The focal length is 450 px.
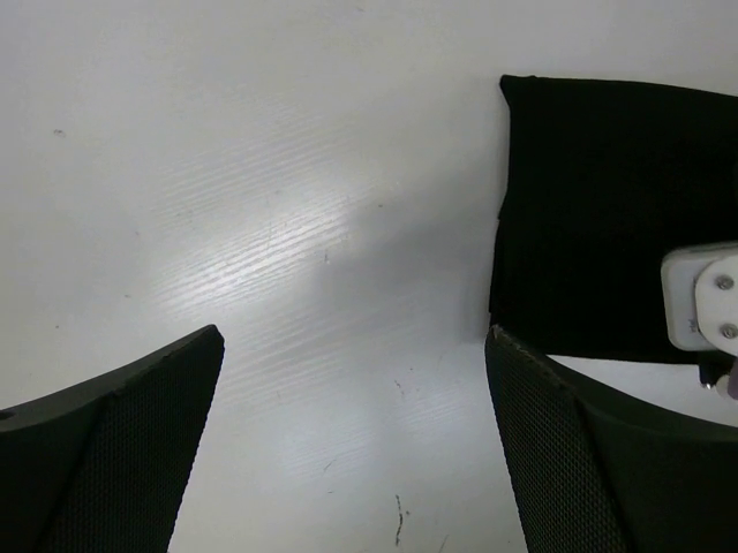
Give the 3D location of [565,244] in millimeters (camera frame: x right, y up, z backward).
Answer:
(132, 24, -303)

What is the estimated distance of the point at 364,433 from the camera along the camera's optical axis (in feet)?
1.060

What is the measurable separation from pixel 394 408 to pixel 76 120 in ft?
0.950

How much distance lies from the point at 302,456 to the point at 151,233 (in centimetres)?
18.8

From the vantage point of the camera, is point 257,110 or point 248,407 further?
point 248,407

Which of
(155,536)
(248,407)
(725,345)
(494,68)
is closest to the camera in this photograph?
(155,536)

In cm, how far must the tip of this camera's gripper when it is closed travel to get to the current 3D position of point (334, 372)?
17.5

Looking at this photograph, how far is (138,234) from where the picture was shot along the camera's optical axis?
305 mm

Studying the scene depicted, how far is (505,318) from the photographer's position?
310 mm

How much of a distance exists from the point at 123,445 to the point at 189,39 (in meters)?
0.284

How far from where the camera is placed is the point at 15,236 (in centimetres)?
30.4

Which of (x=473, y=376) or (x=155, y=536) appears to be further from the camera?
(x=473, y=376)

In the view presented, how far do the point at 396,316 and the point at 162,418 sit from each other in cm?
21.8

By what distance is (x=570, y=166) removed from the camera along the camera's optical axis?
295mm

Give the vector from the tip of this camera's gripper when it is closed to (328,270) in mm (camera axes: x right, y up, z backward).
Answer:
(-22, 24, -159)

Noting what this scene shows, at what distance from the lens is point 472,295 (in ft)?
1.022

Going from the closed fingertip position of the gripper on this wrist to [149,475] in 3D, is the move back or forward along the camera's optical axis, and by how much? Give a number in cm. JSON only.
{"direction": "back", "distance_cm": 5.0}

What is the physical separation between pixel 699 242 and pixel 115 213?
0.395 m

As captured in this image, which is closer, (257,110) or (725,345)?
(725,345)

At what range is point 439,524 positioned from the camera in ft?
1.089

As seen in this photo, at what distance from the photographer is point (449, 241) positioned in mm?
307

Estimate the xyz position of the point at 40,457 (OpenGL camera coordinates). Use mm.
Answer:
(-49, -26, -67)

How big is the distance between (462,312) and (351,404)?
0.102 m

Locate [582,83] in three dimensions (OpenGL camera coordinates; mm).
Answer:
(137, 127, -288)

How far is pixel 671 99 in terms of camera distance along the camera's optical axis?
0.289 meters

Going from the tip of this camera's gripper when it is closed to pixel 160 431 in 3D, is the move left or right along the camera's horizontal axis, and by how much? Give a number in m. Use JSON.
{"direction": "left", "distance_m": 0.042}

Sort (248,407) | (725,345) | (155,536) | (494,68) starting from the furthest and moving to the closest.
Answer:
(248,407) > (494,68) > (725,345) > (155,536)
